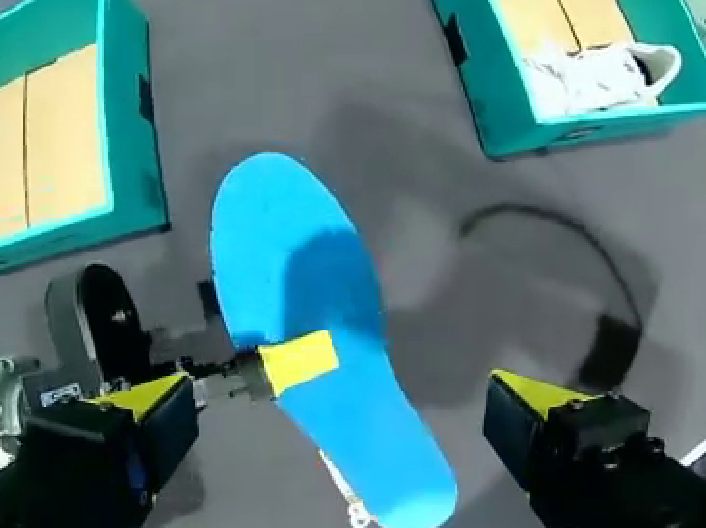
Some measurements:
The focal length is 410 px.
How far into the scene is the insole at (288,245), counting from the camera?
Approximately 22.3 cm

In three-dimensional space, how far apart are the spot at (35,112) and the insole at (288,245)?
Approximately 51.1 cm

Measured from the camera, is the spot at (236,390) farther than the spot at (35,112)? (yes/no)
No

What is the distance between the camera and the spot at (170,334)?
Approximately 45.9 cm

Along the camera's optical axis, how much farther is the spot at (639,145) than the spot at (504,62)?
Approximately 13.8 cm

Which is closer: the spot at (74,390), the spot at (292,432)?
The spot at (74,390)

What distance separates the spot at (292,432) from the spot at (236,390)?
Approximately 32.0 cm

